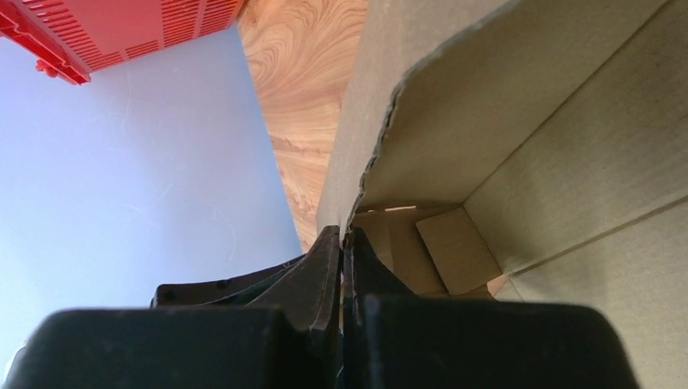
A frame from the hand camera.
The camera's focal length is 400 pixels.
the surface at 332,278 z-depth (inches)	3.7
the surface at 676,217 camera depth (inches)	5.4
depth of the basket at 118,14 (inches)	14.9
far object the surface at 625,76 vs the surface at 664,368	surface at 664,368
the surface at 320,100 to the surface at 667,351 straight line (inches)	12.7
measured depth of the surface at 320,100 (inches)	15.6
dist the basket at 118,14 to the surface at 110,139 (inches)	11.3
